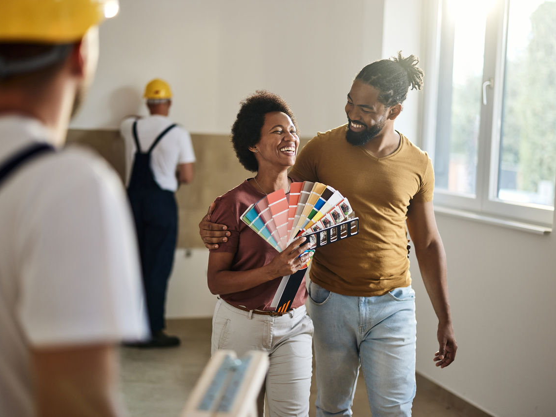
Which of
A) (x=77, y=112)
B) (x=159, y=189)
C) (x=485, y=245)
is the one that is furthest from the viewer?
(x=159, y=189)

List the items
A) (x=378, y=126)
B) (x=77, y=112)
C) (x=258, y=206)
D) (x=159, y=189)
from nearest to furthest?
(x=77, y=112)
(x=258, y=206)
(x=378, y=126)
(x=159, y=189)

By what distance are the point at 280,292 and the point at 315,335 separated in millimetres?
442

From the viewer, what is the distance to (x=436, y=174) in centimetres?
418

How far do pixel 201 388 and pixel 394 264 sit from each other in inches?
56.4

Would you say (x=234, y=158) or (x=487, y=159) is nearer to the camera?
(x=487, y=159)

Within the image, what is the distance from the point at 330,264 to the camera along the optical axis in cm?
233

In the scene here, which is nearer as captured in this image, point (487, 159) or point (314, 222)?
point (314, 222)

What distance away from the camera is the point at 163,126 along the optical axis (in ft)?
15.6

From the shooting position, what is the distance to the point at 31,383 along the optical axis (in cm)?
83

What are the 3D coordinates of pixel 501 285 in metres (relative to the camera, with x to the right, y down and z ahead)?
(1.35, 0.47, 3.23)

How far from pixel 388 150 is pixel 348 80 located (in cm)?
284

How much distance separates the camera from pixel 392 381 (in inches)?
88.4

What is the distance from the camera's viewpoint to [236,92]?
528cm

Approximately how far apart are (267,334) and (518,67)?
8.08 feet

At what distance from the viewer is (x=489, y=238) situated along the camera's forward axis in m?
3.34

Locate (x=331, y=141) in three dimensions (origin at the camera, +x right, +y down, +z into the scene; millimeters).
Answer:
(243, -304, 2434)

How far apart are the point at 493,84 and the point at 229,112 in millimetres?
2615

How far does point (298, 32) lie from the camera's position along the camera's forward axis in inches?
204

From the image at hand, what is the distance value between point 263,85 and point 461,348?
10.0 feet

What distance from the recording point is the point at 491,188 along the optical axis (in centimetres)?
356

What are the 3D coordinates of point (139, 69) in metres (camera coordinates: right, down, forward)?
(-1.32, -1.33, 5.17)
